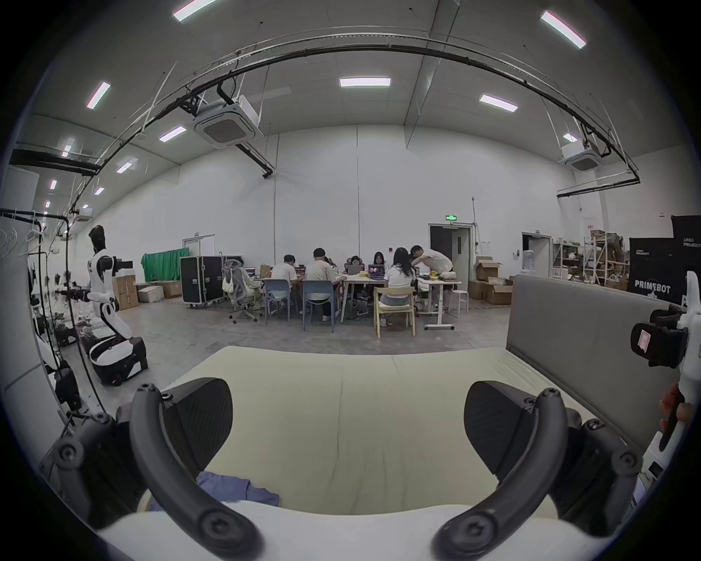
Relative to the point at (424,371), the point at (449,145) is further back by 13.9 ft.
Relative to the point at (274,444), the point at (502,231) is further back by 16.3 ft.
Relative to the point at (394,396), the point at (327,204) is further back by 16.0 ft.
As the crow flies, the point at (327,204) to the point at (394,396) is 18.6 ft.
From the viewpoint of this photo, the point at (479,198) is 17.8 ft away.
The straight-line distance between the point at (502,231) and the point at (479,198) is 4.3 ft.
